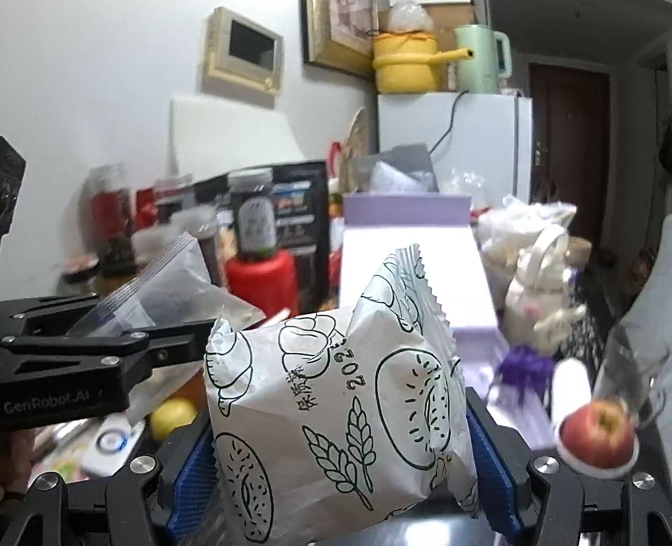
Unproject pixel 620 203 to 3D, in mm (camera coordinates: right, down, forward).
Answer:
(2831, -747, 2760)

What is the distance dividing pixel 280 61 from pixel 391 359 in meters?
0.841

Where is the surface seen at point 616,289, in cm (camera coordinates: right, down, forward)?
(234.1, 10.0, 236.1)

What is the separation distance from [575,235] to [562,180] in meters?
0.603

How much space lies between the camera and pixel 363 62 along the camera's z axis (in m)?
1.064

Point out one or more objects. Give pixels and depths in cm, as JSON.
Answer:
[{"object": "apple", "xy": [597, 430], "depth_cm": 24.1}, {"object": "white printed bread packet", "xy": [335, 415], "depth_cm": 7.8}, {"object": "open lilac box", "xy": [406, 225], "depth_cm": 62.2}]

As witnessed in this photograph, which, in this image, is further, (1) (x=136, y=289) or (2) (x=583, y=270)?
(2) (x=583, y=270)

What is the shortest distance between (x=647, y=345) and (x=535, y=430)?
0.192 metres

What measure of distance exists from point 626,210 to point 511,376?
3.507m

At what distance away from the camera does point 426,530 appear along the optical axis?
0.255 metres

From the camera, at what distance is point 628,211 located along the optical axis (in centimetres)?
258.3

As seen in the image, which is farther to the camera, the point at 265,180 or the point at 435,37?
the point at 435,37

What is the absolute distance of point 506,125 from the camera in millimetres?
977

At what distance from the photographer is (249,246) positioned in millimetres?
463

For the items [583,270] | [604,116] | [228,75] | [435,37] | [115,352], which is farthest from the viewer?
[604,116]

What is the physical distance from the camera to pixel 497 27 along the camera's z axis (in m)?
2.336

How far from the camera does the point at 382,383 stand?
81 millimetres

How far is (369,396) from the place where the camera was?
80 mm
